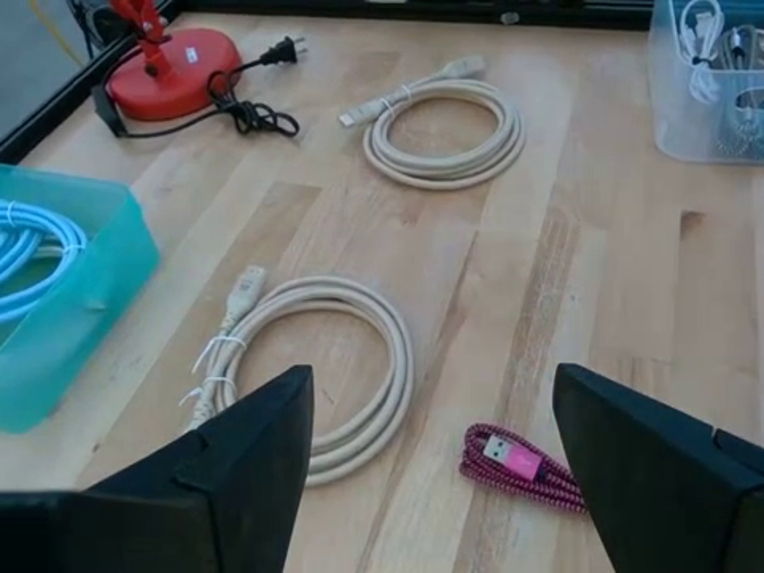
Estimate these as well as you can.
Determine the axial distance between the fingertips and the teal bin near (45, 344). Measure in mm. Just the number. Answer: 208
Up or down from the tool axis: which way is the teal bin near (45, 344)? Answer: down
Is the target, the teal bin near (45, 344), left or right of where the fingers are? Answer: left
